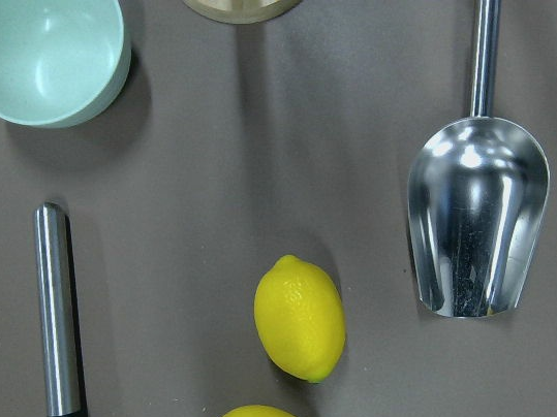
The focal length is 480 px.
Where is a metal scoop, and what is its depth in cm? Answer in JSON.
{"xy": [478, 181], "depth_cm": 34.3}
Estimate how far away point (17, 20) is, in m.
0.397
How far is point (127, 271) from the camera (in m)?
0.403
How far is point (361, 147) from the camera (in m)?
0.388
